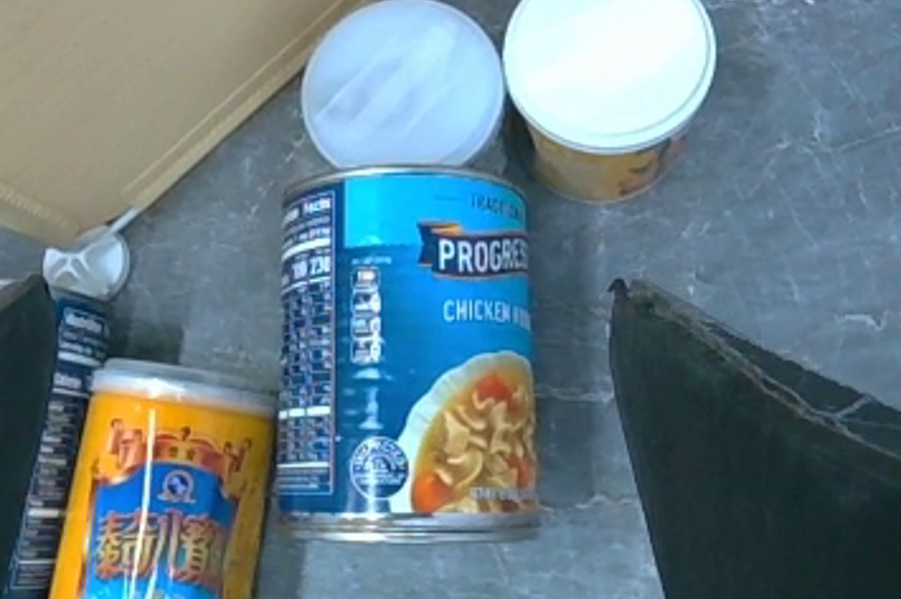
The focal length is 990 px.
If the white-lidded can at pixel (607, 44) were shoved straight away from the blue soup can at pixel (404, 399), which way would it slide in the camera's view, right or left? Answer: right
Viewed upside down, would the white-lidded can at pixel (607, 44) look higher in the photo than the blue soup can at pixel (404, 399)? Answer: no
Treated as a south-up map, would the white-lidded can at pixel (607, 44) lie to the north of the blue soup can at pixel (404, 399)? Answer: no
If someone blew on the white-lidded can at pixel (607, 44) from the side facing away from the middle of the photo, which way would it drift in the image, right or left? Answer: left
